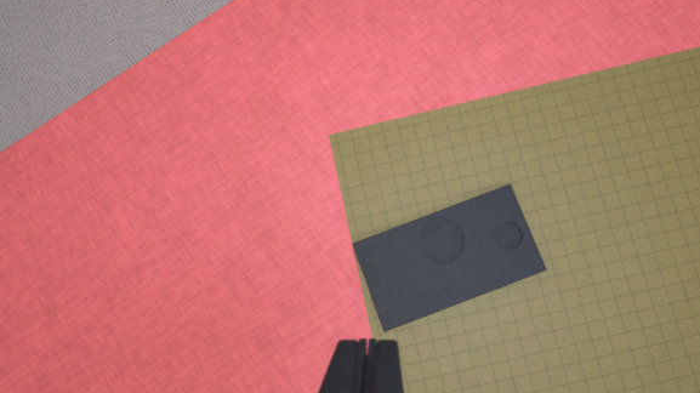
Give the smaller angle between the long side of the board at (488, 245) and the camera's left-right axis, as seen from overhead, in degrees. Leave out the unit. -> 20
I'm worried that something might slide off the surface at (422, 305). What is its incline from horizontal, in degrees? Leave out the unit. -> 0
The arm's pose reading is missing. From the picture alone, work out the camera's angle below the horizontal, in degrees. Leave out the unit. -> 80
